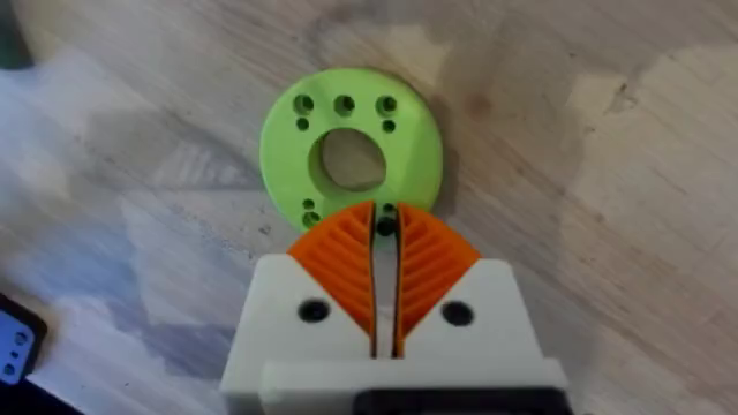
What is the distance between the camera and pixel [191, 37], in centimeters? Answer: 21.4
Find a green disc and give the pixel. If it isn't there, say skip. Answer: [349, 155]
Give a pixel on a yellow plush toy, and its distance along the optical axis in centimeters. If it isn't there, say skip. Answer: skip
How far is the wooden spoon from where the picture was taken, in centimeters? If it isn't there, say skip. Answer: skip
Range to pixel [574, 46], in centimeters? Answer: 18.6
